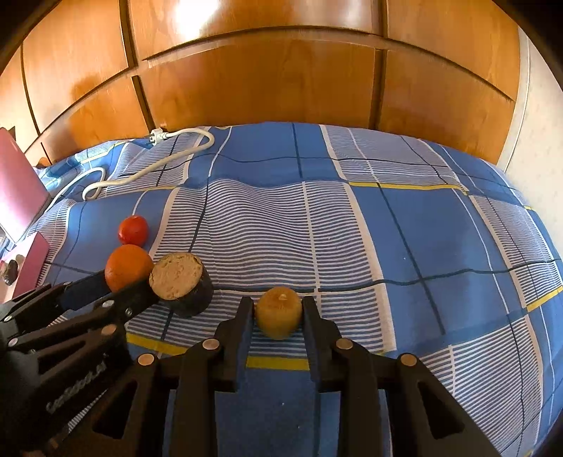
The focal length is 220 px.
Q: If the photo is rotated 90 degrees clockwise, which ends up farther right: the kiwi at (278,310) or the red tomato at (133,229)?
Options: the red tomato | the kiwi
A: the red tomato
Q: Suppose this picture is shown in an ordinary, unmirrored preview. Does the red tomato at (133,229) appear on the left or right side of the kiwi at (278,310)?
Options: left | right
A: left
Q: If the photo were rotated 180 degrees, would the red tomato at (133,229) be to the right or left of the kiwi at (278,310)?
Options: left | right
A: right
